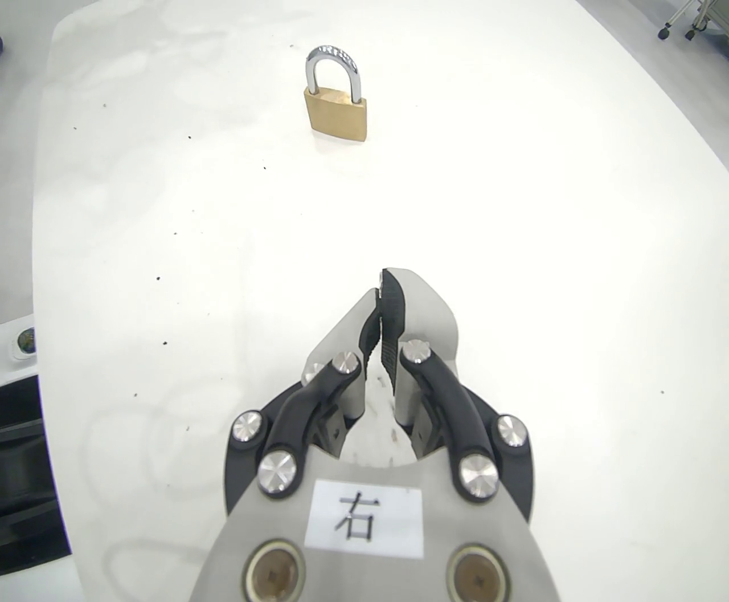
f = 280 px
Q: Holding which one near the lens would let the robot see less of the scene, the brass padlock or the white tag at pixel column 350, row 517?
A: the brass padlock
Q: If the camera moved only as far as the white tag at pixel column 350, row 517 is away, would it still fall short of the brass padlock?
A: yes
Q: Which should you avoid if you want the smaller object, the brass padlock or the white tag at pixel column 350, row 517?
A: the brass padlock
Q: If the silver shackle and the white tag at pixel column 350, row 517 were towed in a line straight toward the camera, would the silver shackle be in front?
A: no
